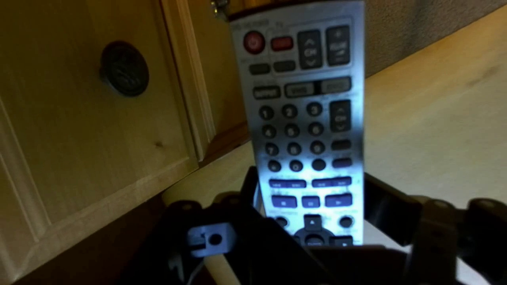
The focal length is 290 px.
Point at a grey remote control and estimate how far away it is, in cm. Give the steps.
Pixel: (306, 126)
Edge pixels: (248, 122), (363, 122)
Span in pixels = 363 − 248 = 115 px
Actual span ≈ 4.9 cm
Distance = focal length × actual span ÷ span in pixels = 290 × 4.9 ÷ 115 = 12.4 cm
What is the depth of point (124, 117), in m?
0.194
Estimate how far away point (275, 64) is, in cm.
11.5
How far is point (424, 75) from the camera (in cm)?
17.4
